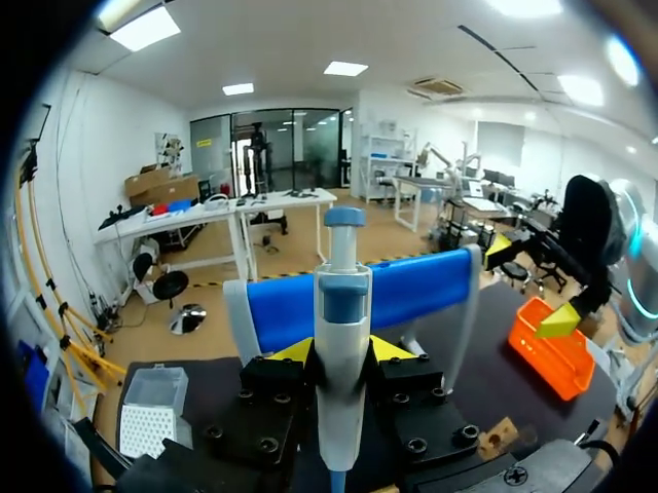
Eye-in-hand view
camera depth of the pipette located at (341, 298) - 0.10 metres
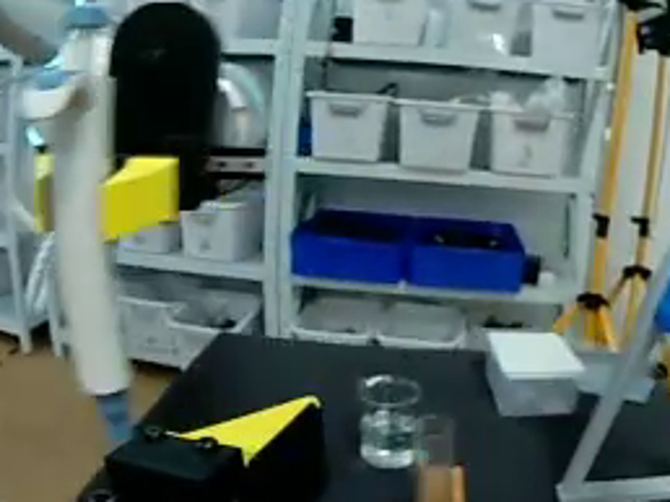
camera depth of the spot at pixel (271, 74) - 2.35 metres
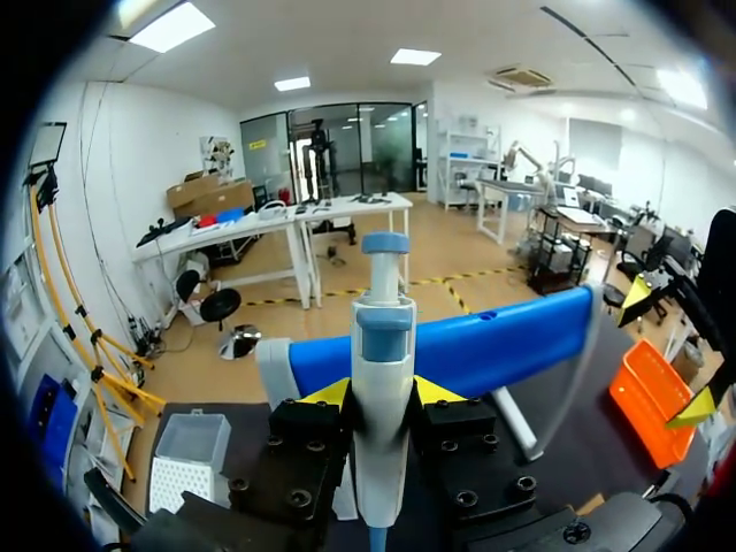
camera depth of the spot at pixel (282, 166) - 4.71 metres
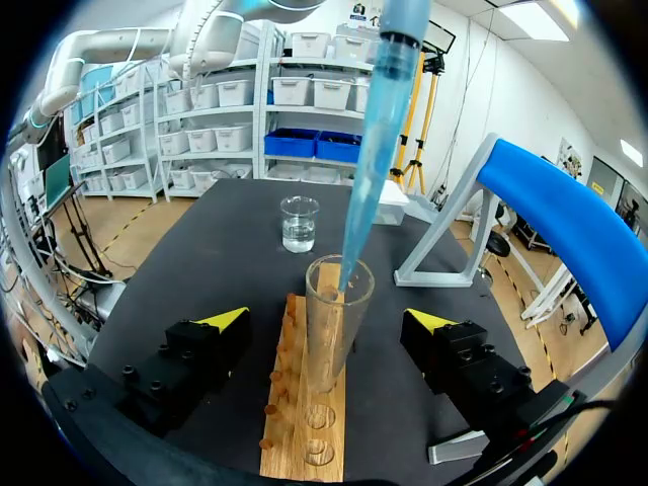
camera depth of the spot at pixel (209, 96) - 1.36 metres
